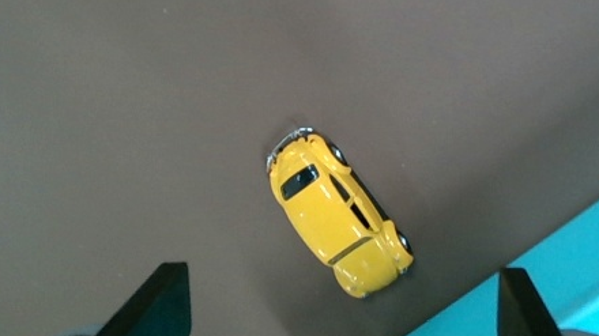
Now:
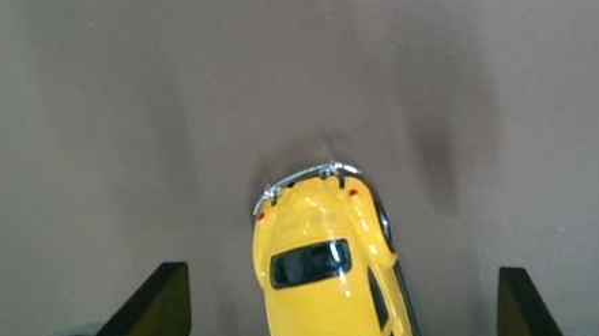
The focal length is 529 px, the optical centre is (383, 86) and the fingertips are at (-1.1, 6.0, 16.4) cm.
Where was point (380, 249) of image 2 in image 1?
[337, 165]
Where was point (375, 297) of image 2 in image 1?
[337, 188]
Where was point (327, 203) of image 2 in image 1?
[300, 150]
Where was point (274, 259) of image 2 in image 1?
[282, 187]
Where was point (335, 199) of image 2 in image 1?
[304, 147]
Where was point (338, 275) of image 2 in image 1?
[314, 181]
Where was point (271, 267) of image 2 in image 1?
[281, 191]
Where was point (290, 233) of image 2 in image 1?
[286, 172]
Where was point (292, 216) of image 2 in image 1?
[284, 164]
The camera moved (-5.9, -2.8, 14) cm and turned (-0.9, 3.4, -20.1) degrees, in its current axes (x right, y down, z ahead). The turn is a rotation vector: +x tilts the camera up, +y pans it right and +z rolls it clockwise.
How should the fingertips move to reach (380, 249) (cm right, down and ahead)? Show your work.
Same point in image 1: (337, 165)
Lens distortion: small
Corrected for the turn = (337, 165) rotated by (0.9, -3.4, 20.1) degrees = (283, 131)
Parallax in y = 131 − 249 = -118 px
Pixels from centre = 131 − 86 = 45 px
Depth = (focal length × move down − pixels from centre × move ahead) ÷ parallax = (529 × (-2.8) − 45 × 14) ÷ (-118) = (-1481.2 − 630) ÷ (-118) = -2111.2 ÷ (-118) = 17.9 cm
Right of the camera = (x − centre x) × depth ÷ focal length = (380 − 383) × 17.9 ÷ 529 = -0.1 cm
Down from the camera = (y − centre y) × depth ÷ focal length = (249 − 86) × 17.9 ÷ 529 = 5.5 cm
Offset = (right, down, depth) − fingertips = (-0.1, 5.5, 17.9) − (-1.1, 6.0, 16.4) = (1.0, -0.5, 1.5) cm
Between the fingers? no
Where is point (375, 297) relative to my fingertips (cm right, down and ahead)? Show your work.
Same point in image 1: (337, 188)
Lens distortion: small
Corrected for the turn = (337, 188) rotated by (0.9, -3.4, 20.1) degrees = (275, 153)
Parallax in y = 153 − 297 = -144 px
Pixels from centre = 153 − 86 = 67 px
Depth = (focal length × move down − pixels from centre × move ahead) ÷ parallax = (529 × (-2.8) − 67 × 14) ÷ (-144) = (-1481.2 − 938) ÷ (-144) = -2419.2 ÷ (-144) = 16.8 cm
Right of the camera = (x − centre x) × depth ÷ focal length = (375 − 383) × 16.8 ÷ 529 = -0.3 cm
Down from the camera = (y − centre y) × depth ÷ focal length = (297 − 86) × 16.8 ÷ 529 = 6.7 cm
Offset = (right, down, depth) − fingertips = (-0.3, 6.7, 16.8) − (-1.1, 6.0, 16.4) = (0.8, 0.7, 0.4) cm
Between the fingers? yes
